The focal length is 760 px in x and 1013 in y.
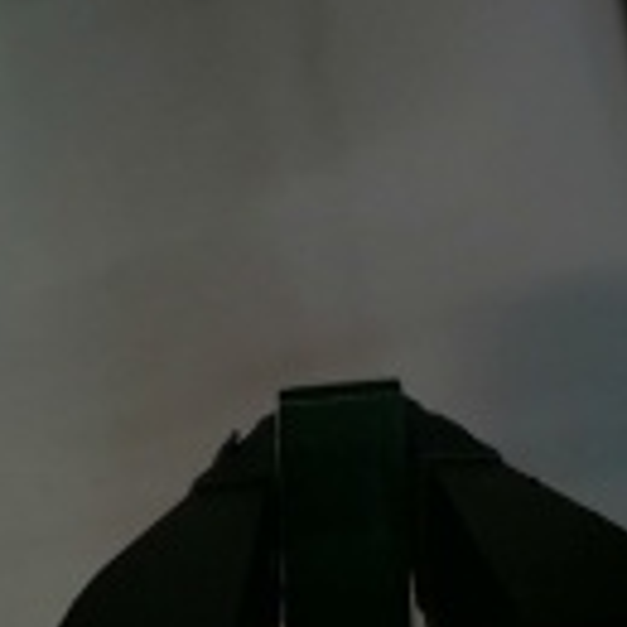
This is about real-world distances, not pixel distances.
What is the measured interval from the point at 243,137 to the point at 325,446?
0.126 meters

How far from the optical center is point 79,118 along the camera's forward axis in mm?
245

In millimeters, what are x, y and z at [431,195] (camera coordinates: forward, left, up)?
(217, -34, 25)

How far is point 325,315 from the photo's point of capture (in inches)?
8.72

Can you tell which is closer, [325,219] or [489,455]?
[489,455]

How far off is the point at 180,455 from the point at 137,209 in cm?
5.9

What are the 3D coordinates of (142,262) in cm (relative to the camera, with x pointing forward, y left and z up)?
(23.6, 5.4, 1.2)

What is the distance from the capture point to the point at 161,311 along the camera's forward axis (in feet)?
0.766

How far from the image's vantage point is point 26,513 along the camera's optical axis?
0.785ft

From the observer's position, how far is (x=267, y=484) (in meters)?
0.113

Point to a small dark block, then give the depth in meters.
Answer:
(344,576), 0.118 meters

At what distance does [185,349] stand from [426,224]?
0.078 m

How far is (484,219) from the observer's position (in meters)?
0.213

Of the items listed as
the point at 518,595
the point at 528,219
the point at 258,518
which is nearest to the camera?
the point at 518,595

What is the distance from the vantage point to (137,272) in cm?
23.6

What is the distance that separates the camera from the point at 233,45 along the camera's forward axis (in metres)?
0.234

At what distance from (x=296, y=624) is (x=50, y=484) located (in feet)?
0.475

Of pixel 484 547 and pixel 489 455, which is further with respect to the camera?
pixel 489 455
